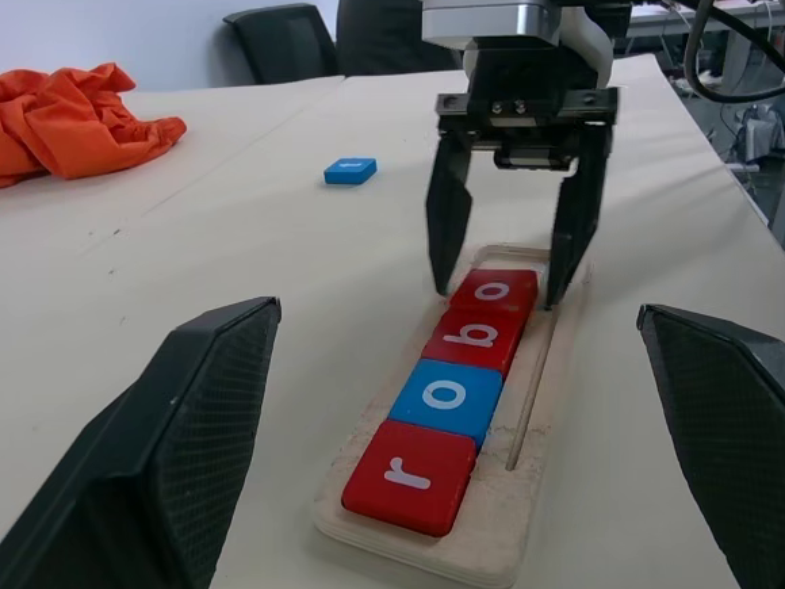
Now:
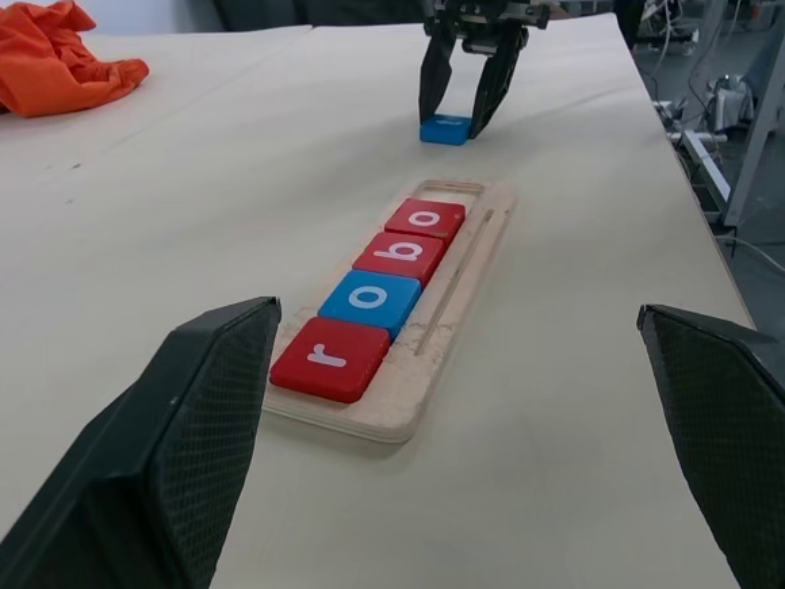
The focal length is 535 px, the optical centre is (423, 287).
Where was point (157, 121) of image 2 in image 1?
[194, 179]
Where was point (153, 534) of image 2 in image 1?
on the gripper
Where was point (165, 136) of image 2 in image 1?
[203, 194]
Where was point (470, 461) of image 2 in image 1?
[567, 585]
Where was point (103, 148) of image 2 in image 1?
[142, 209]
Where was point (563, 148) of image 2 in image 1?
[615, 198]
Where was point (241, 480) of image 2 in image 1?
on the gripper
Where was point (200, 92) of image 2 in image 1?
[236, 148]
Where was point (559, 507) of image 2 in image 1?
out of view
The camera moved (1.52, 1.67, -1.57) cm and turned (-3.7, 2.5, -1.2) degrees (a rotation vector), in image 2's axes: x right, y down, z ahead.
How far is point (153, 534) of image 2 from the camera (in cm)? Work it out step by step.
Match in image 1: it moves with the camera, so can't triangulate
Depth by eye ≈ 5.8 cm
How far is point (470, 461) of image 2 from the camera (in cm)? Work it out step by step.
Match in image 1: (567, 585)
Lens distortion: small
Without the rotation = (567, 585) rotated by (3.7, -2.5, 1.2) degrees = (532, 541)
Parallax in y = 541 - 461 = 80 px
Pixels from centre = 541 - 287 = 254 px
Depth = (focal length × move down - pixels from centre × move ahead) / parallax = (535 × 1.67 - 254 × (-1.57)) / 80 = (893.45 - (-398.78)) / 80 = 1292.23 / 80 = 16.2 cm
